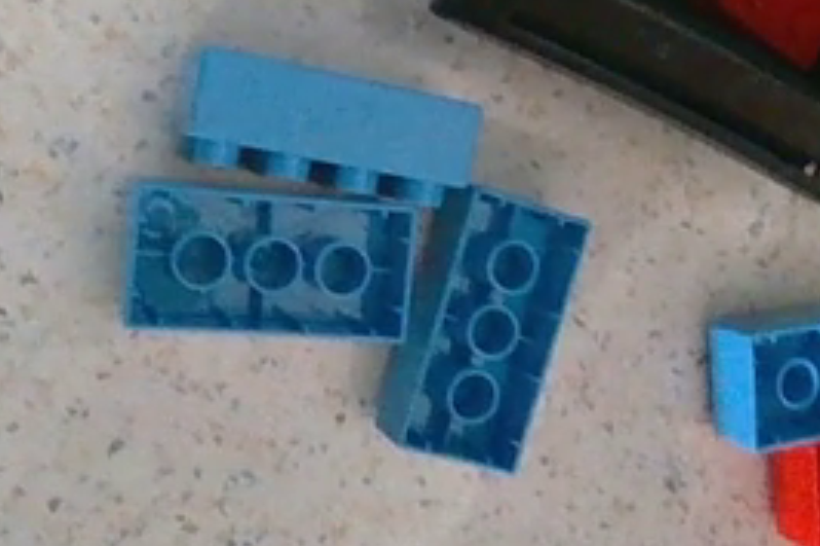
Q: Which side of the blue lego @ (275, 115), right or left in the camera view, faces away from the blue brick @ (467, 374)?
A: left
Q: After swapping the positions of the blue lego @ (275, 115) and the blue brick @ (467, 374) in an editor, which side of the blue lego @ (275, 115) is the blue brick @ (467, 374) on, left or right?
A: left
Q: If the items were numbered upward starting from the bottom of the picture, which of the blue lego @ (275, 115) or the blue brick @ (467, 374) gets the larger number?
A: the blue lego
